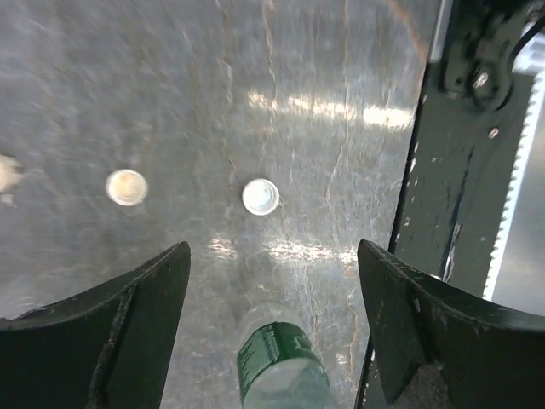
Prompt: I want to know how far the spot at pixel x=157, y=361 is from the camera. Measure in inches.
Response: 4.2 in.

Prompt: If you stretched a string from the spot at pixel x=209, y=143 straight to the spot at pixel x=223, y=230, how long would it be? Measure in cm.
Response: 8.0 cm.

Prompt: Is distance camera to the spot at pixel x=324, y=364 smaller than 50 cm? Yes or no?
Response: Yes.

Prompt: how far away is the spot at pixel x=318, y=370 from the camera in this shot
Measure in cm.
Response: 23.2 cm.

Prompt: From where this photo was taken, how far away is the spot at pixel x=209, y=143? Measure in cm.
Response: 29.5 cm.

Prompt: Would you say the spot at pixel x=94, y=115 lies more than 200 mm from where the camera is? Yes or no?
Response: Yes.

